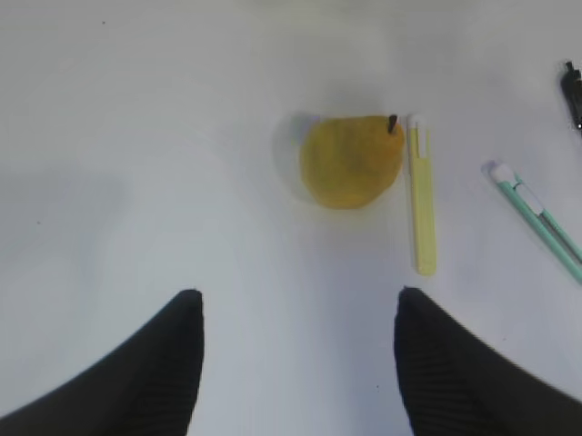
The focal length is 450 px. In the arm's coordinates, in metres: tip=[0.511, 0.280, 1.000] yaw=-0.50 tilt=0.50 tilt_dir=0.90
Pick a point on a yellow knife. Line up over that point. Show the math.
Yellow knife: at (420, 194)
Spot straight below the gripper: (267, 280)
Offset right in the picture ≈ 0.121 m
Offset up in the picture ≈ 0.069 m
Picture right, in the arm's axes = (cos(yaw), sin(yaw)) = (cos(-0.50), sin(-0.50)) = (0.878, -0.479)
Picture up, in the arm's axes = (-sin(yaw), cos(yaw)) = (0.479, 0.878)
Move = offset right × picture right + offset up × picture up = 0.121 × (0.878, -0.479) + 0.069 × (0.479, 0.878) = (0.139, 0.003) m
New position = tip + move = (0.511, 0.280) + (0.139, 0.003) = (0.650, 0.283) m
Length of the move = √(0.139² + 0.003²) = 0.139 m
Lined up already (within 0.02 m)? 0.139 ≥ 0.02, so no
